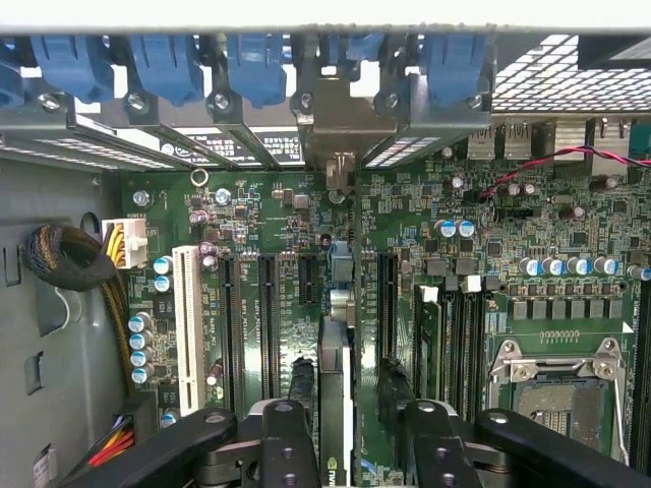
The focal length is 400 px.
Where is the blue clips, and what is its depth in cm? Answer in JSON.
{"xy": [164, 66], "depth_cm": 8.1}
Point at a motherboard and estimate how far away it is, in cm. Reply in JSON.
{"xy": [255, 203], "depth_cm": 20.6}
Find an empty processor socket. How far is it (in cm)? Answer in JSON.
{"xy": [554, 390], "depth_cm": 21.8}
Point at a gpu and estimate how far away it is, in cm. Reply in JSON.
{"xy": [336, 367], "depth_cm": 13.3}
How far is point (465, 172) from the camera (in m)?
0.21
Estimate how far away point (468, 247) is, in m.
0.21
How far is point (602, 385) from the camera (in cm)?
21.7
